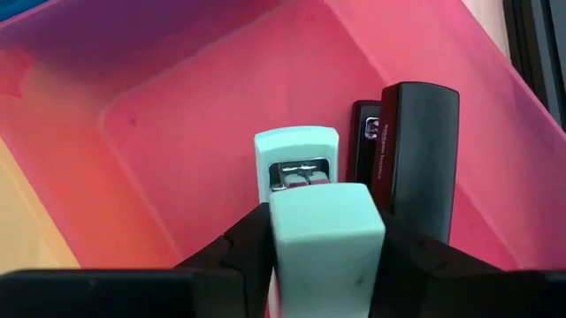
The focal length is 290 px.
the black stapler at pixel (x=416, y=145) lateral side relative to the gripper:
right
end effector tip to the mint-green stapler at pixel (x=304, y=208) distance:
3.1 centimeters
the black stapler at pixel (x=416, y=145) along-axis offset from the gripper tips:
2.5 centimeters
